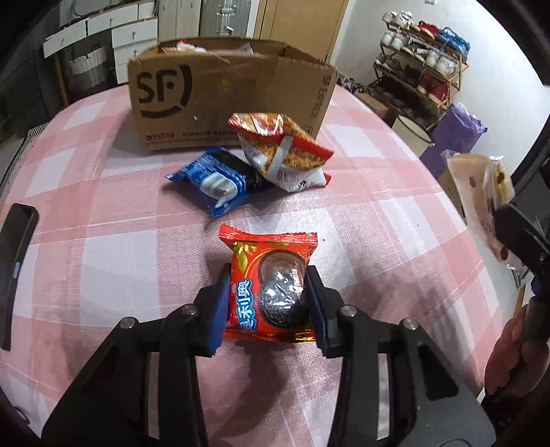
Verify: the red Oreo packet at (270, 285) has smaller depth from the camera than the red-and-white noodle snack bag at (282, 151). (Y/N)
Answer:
Y
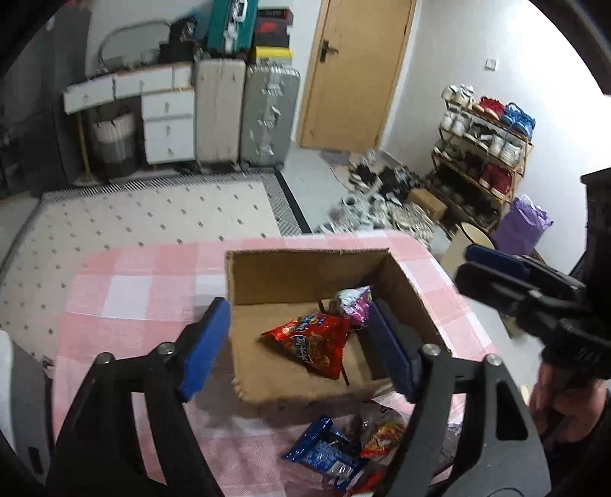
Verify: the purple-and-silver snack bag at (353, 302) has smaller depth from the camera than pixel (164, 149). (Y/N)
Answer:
Y
